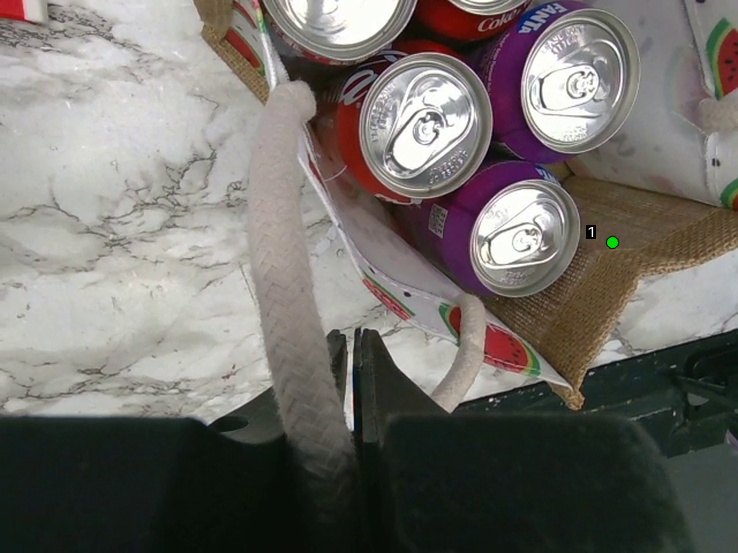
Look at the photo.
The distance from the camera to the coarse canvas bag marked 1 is 206mm.
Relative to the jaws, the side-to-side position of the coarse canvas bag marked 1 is 117mm to the right.
